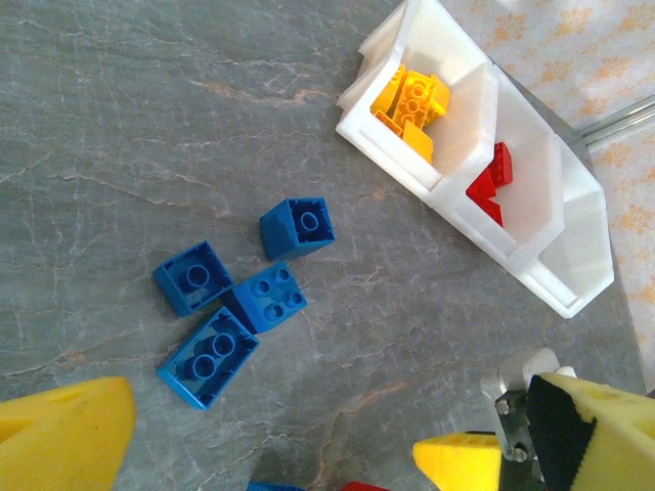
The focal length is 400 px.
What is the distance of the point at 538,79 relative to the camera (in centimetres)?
71.4

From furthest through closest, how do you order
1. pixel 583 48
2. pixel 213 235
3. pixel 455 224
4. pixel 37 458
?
pixel 583 48, pixel 455 224, pixel 213 235, pixel 37 458

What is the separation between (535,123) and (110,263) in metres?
0.465

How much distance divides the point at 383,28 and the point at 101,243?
12.73 inches

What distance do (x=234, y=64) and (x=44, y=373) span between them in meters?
0.252

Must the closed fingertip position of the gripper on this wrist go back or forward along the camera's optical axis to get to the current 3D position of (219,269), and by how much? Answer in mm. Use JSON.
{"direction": "forward", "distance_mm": 146}

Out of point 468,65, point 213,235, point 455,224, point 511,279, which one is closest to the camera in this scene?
point 213,235

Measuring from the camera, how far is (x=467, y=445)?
244 millimetres

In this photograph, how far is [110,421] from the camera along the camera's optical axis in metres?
0.087

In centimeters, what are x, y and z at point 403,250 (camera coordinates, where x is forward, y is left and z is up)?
(37.5, -7.6, -0.3)

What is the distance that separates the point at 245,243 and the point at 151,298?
7.2 centimetres

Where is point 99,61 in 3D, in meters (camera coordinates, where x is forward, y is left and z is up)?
(0.256, 0.143, 0.119)

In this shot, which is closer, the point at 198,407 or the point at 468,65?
the point at 198,407

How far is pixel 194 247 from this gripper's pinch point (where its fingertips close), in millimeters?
161

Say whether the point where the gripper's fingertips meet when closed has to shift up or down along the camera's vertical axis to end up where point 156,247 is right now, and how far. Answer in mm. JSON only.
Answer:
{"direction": "up", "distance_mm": 34}

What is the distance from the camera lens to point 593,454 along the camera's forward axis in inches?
2.71

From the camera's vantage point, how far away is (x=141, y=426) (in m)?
0.211

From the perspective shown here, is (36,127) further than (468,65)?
No

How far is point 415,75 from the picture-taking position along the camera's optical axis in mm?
403

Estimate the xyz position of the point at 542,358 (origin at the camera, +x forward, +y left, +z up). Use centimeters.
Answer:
(18.1, -10.0, -5.1)

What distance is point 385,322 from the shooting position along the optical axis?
1.099ft

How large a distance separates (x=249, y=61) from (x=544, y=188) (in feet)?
1.074

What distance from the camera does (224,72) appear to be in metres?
0.313

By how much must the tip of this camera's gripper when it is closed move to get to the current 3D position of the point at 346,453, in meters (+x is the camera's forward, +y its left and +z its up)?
(0.184, -0.015, -0.109)

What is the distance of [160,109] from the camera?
271mm

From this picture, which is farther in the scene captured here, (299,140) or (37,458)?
(299,140)

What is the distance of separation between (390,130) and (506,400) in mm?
238
